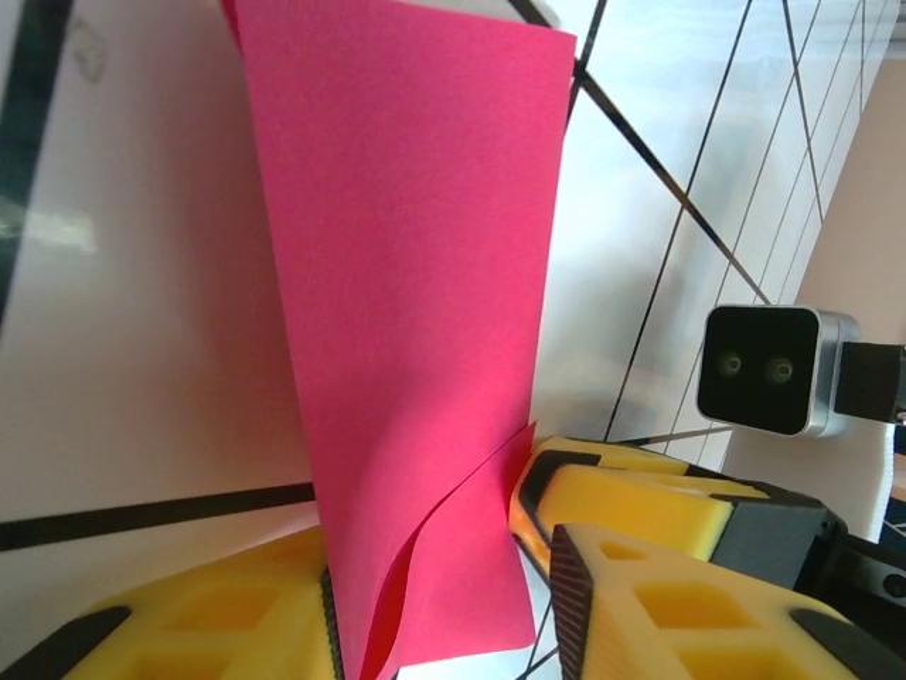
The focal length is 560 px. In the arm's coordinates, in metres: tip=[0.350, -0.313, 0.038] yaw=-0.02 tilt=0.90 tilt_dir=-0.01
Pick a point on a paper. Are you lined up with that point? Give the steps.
Paper: at (411, 121)
Spot straight below the gripper: (385, 503)
Error right in the picture ≈ 0.019 m
Error up in the picture ≈ 0.064 m
Picture right, in the arm's axes = (cos(yaw), sin(yaw)) = (cos(-0.02), sin(-0.02)) = (1.000, -0.020)
Picture up, in the arm's axes = (-sin(yaw), cos(yaw)) = (0.020, 1.000)
Move = error right * picture right + error up * picture up = 0.019 * (1.000, -0.020) + 0.064 * (0.020, 1.000) = (0.020, 0.064) m
Target = tip + move = (0.350, -0.313) + (0.020, 0.064) = (0.370, -0.249) m
Distance to move = sqrt(0.020^2 + 0.064^2) = 0.067 m
Lined up (within 0.02 m)? 0.067 >= 0.02, so no
